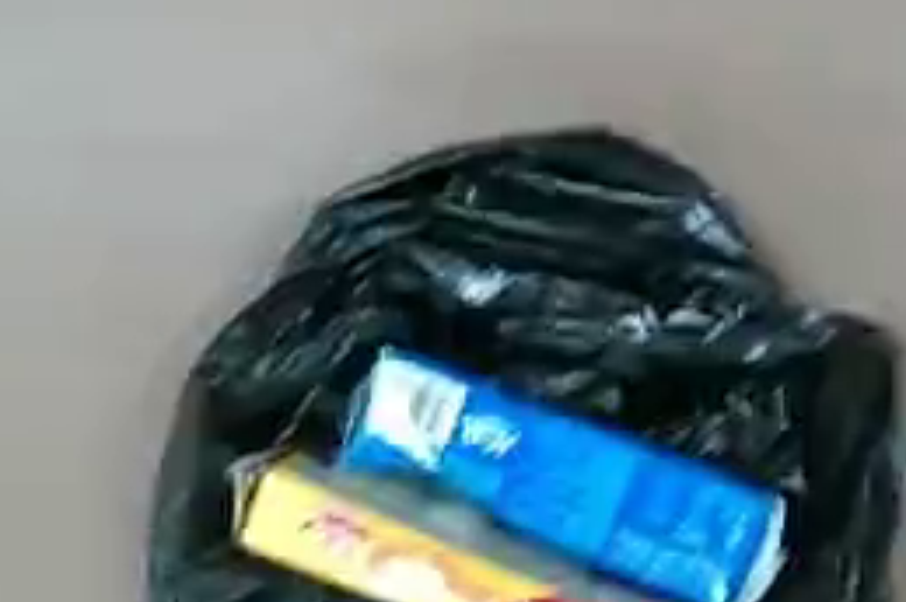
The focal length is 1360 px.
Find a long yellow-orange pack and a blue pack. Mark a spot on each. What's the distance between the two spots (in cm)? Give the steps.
Long yellow-orange pack: at (383, 544), depth ≈ 52.7 cm
Blue pack: at (645, 516), depth ≈ 56.0 cm
Gap across the image ≈ 10.4 cm
Depth gap = 56.0 - 52.7 = 3.3 cm
Total distance = sqrt(gap across the image^2 + depth gap^2) = sqrt(10.4^2 + 3.3^2) = 10.9 cm
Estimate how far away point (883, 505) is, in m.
0.566
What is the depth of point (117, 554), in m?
0.628
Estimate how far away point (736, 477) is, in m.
0.610
